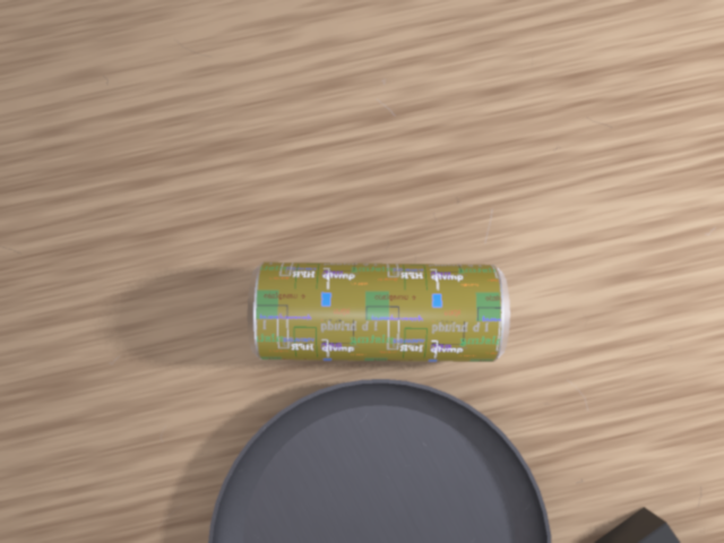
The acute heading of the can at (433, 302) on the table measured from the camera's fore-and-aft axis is 89 degrees.
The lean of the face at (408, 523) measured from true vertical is 90 degrees.
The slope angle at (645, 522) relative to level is 90 degrees.
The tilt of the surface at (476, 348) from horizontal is 46 degrees.
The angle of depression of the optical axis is 86 degrees.
